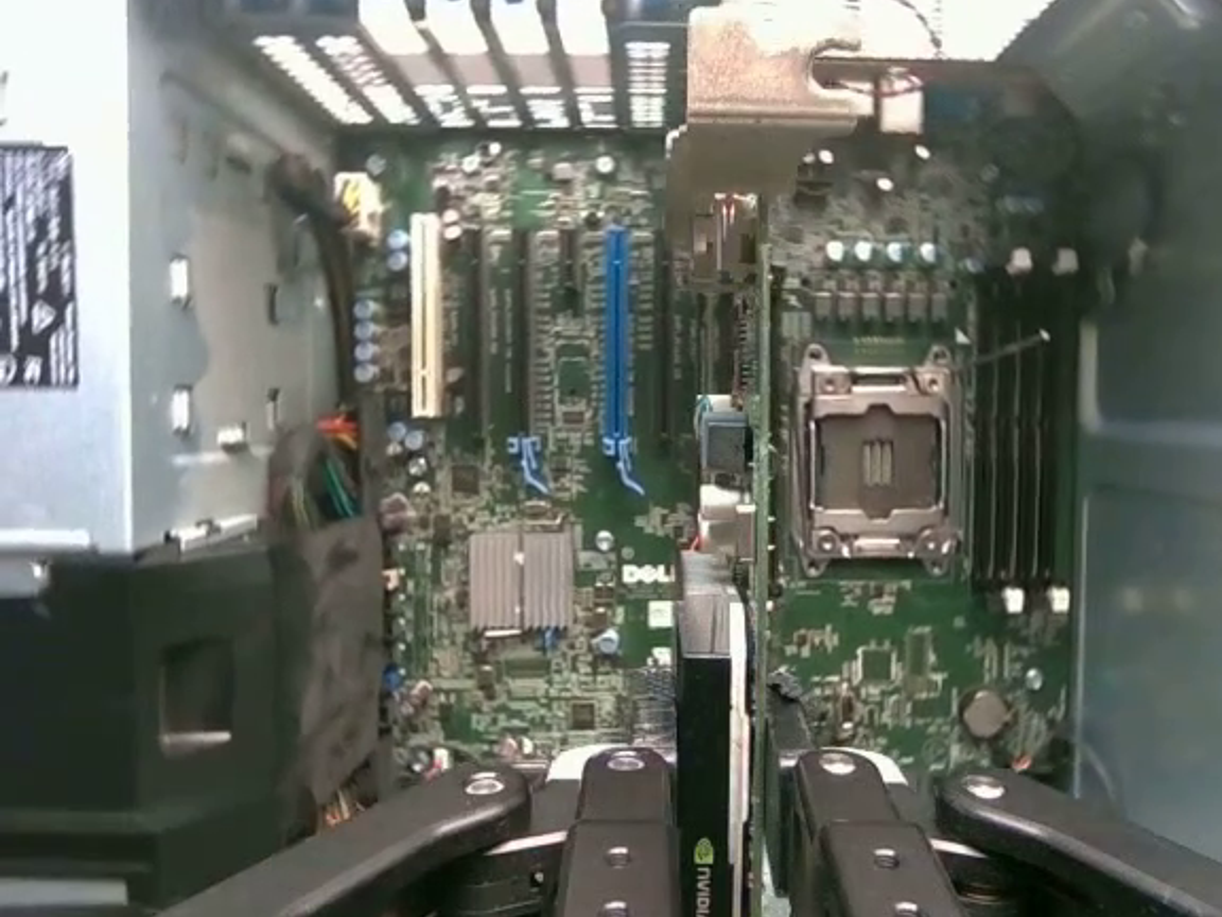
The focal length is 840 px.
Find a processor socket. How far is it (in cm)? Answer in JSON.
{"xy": [875, 476], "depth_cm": 37.2}
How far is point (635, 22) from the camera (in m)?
0.259
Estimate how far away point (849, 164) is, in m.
0.368
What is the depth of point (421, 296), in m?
0.353
